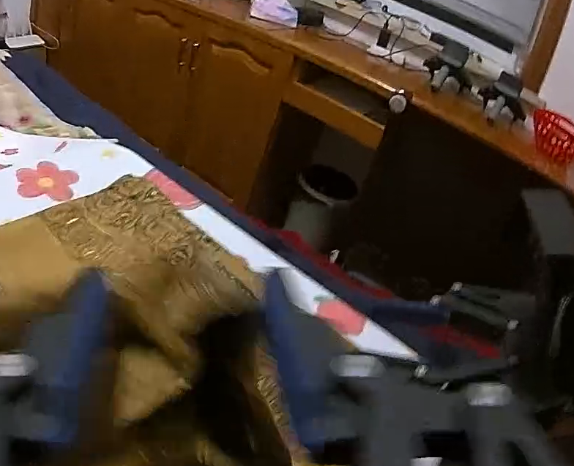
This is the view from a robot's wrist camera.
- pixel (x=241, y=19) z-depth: 4.3 feet.
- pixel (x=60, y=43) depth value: 5.7 feet.
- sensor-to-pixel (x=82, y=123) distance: 3.3 feet.
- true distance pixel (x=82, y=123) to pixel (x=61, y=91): 0.6 feet.
